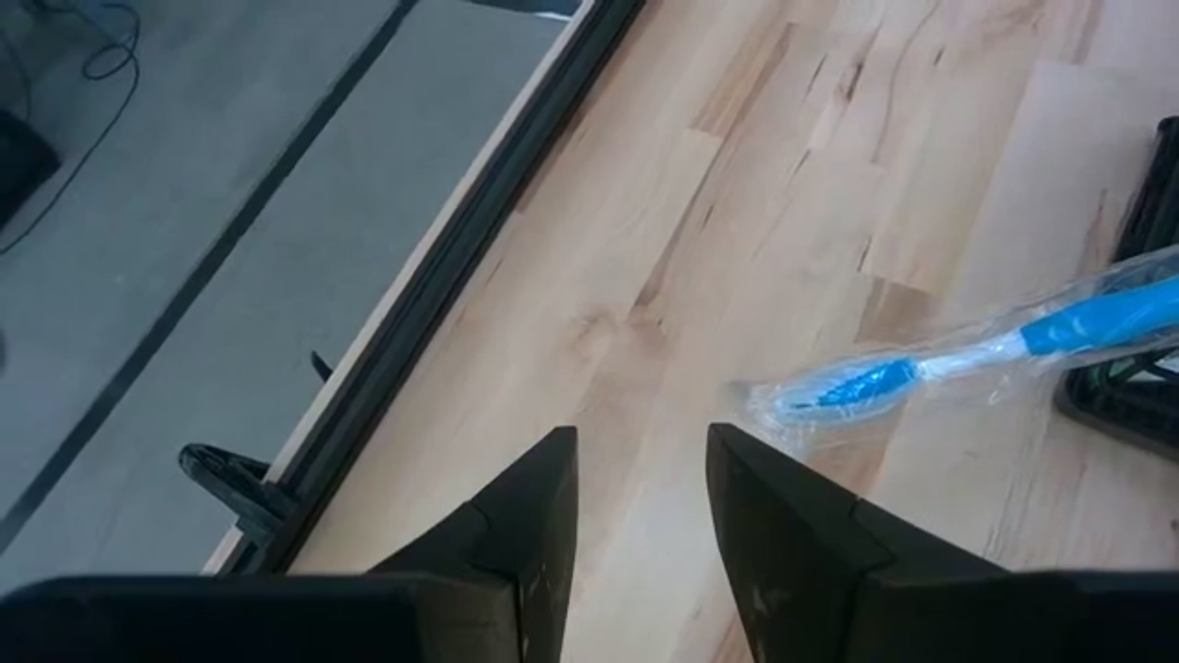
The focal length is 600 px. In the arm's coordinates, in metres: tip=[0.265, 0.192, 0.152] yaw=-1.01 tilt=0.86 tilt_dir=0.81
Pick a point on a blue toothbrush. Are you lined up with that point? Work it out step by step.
Blue toothbrush: at (958, 356)
Where the gripper would land if it went straight down: (728, 553)
Offset right in the picture: about 0.067 m
Offset up in the picture: about 0.025 m
Picture right, in the arm's axes = (cos(yaw), sin(yaw)) = (cos(-1.01), sin(-1.01)) = (0.532, -0.847)
Picture up, in the arm's axes = (-sin(yaw), cos(yaw)) = (0.847, 0.532)
Move = offset right * picture right + offset up * picture up = 0.067 * (0.532, -0.847) + 0.025 * (0.847, 0.532) = (0.057, -0.043) m
New position = tip + move = (0.265, 0.192) + (0.057, -0.043) = (0.322, 0.149) m
Distance to move = sqrt(0.057^2 + (-0.043)^2) = 0.071 m
Lined up (within 0.02 m)? 0.071 >= 0.02, so no
